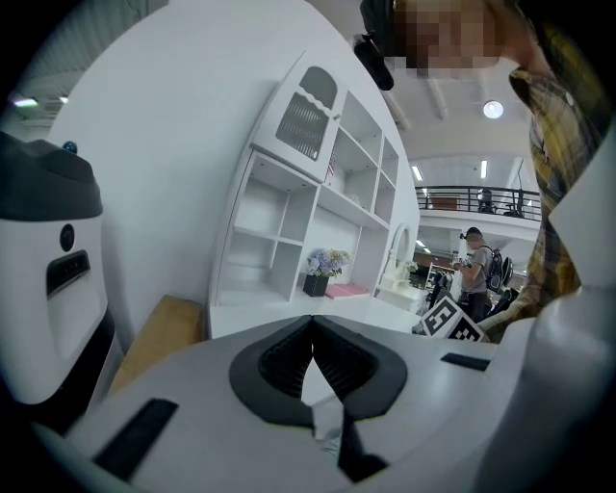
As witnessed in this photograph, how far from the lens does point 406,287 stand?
1677 millimetres

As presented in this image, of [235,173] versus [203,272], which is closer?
[235,173]

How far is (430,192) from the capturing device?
12.688 ft

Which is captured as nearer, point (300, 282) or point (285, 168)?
point (285, 168)

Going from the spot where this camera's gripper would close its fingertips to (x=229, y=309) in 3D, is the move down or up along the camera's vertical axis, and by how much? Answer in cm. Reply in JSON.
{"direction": "down", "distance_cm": 14.6}

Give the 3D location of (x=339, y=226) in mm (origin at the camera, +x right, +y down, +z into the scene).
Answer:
(210, -126, 1006)

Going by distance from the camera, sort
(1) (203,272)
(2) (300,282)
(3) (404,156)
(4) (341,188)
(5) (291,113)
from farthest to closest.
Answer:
(3) (404,156)
(4) (341,188)
(2) (300,282)
(1) (203,272)
(5) (291,113)

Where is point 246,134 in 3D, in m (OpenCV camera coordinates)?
(-0.285, -0.505, 0.539)

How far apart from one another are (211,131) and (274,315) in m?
0.776

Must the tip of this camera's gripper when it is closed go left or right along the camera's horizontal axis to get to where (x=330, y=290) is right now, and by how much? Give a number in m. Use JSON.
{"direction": "right", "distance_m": 0.120}

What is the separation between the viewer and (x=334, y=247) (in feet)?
3.285

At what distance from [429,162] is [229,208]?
6492mm

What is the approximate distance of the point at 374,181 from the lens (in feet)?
2.600

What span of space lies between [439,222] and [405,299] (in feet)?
11.425

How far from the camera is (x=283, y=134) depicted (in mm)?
409

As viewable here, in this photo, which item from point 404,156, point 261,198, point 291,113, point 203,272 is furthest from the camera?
point 404,156

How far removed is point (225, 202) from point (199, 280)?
0.352 m

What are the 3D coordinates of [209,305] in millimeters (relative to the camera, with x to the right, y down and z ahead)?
(-319, 195, 389)

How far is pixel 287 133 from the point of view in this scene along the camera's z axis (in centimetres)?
41.6

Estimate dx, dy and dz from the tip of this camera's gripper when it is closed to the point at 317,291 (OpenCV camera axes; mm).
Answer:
(31, 184, 606)

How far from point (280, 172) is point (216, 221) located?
0.332 meters

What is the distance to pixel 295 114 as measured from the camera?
0.415 m

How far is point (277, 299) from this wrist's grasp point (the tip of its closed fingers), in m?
0.480

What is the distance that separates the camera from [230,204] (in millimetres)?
381

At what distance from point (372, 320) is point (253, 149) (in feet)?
2.588

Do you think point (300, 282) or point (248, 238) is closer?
point (248, 238)

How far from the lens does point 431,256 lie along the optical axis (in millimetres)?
4880
